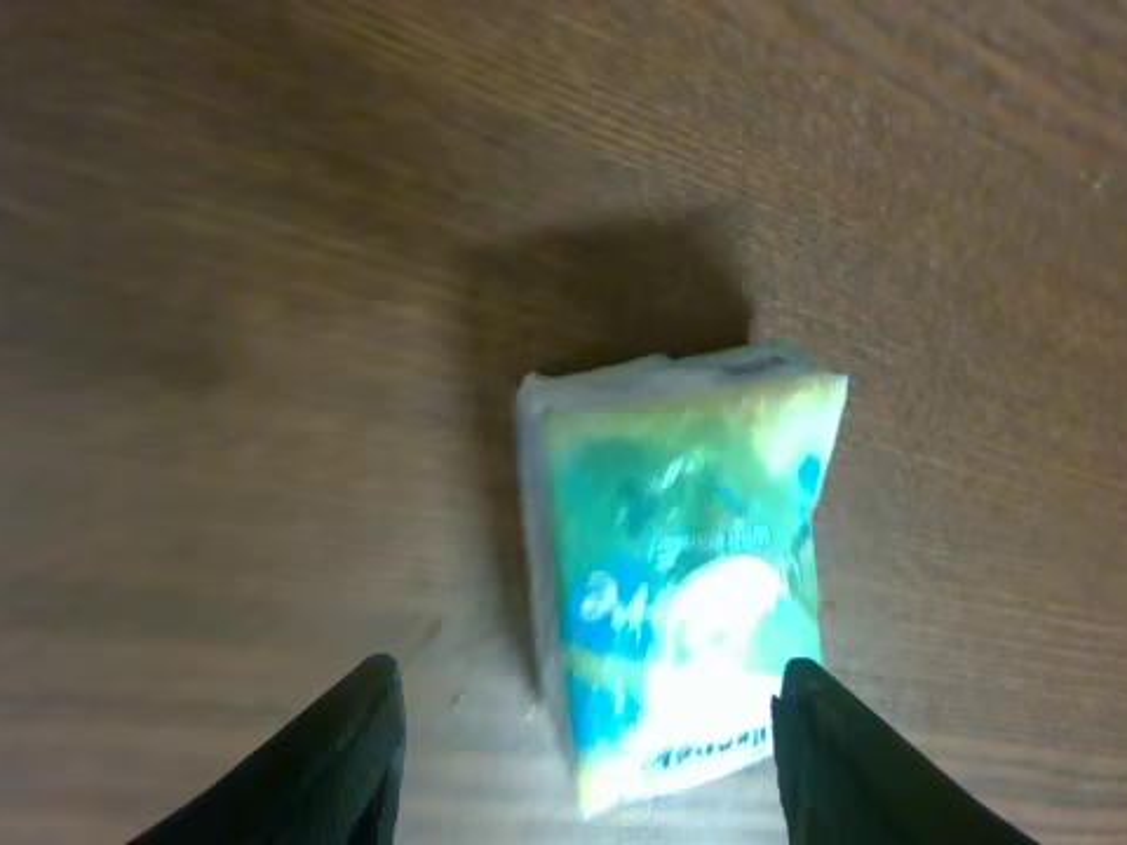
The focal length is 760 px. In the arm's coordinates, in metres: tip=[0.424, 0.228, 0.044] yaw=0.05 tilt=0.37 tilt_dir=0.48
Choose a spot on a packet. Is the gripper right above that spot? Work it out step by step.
Packet: at (672, 444)
Spot straight below the gripper: (492, 535)
Gap right in the picture ~ 0.022 m
Gap up in the picture ~ 0.024 m
Picture right, in the arm's axes = (cos(yaw), sin(yaw)) = (cos(0.05), sin(0.05)) = (0.999, 0.050)
Picture up, in the arm's axes = (-sin(yaw), cos(yaw)) = (-0.050, 0.999)
Move = gap right * picture right + gap up * picture up = 0.022 * (0.999, 0.050) + 0.024 * (-0.050, 0.999) = (0.021, 0.025) m
Target = tip + move = (0.424, 0.228) + (0.021, 0.025) = (0.445, 0.253) m
Length of the move = sqrt(0.021**2 + 0.025**2) = 0.033 m
Lined up (within 0.02 m)? 0.033 >= 0.02, so no
